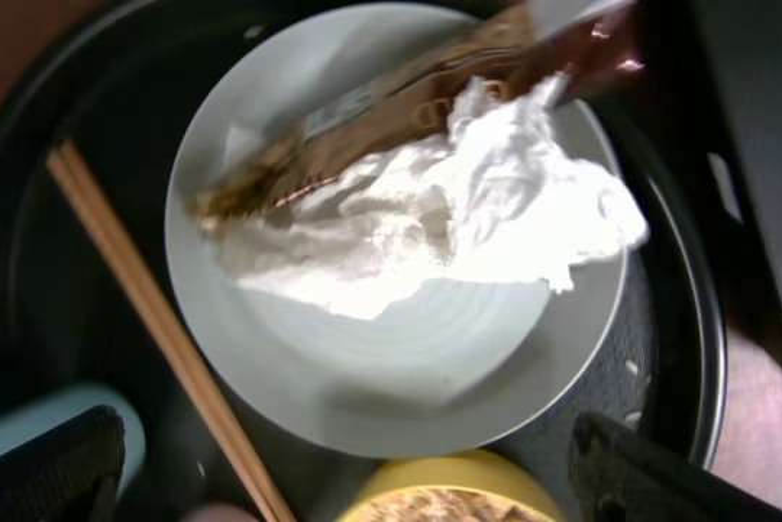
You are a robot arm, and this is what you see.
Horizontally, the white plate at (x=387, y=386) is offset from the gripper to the right.
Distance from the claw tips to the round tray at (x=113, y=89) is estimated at 20 cm.
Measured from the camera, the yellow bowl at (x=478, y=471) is 20 cm away.
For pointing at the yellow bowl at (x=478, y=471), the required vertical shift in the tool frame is down.
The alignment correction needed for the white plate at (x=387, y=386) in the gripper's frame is 2 cm to the right and 7 cm down.
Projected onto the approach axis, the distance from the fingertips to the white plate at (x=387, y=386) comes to 10 cm.
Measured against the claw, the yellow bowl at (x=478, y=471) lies right.
